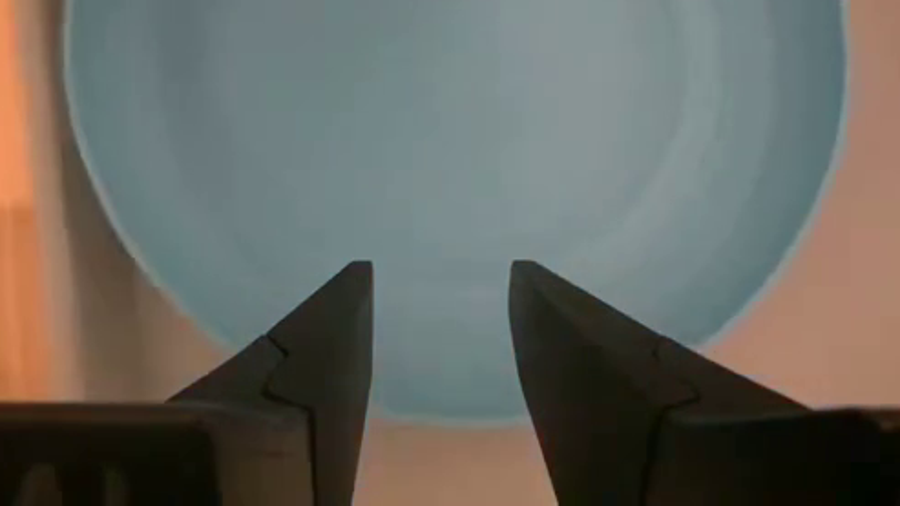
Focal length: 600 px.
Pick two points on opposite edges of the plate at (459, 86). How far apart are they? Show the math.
Actual span ~ 23.6 cm
Edges: (75, 135), (840, 135)
Apparent span = 840 - 75 = 765 px
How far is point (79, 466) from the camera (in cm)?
3.6
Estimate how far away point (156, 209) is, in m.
0.18
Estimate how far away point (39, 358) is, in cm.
20.4
